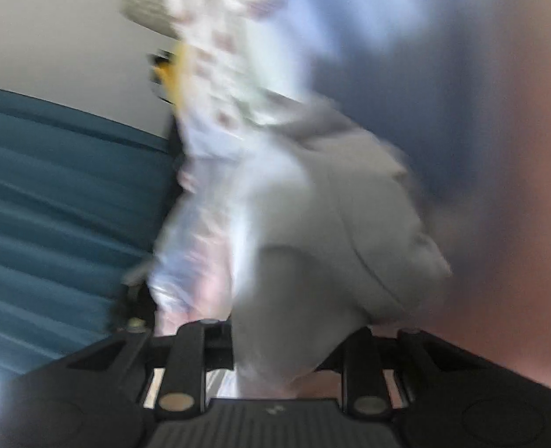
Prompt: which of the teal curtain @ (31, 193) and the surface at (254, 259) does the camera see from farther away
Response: teal curtain @ (31, 193)

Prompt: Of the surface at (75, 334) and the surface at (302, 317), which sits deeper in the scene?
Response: surface at (75, 334)

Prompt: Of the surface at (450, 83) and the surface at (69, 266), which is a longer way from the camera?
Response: surface at (69, 266)

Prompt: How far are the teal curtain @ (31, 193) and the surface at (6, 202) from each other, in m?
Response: 0.17

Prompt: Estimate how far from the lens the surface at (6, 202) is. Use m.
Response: 1.38

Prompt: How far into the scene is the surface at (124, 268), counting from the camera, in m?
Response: 1.64

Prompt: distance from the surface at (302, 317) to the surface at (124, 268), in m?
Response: 1.77

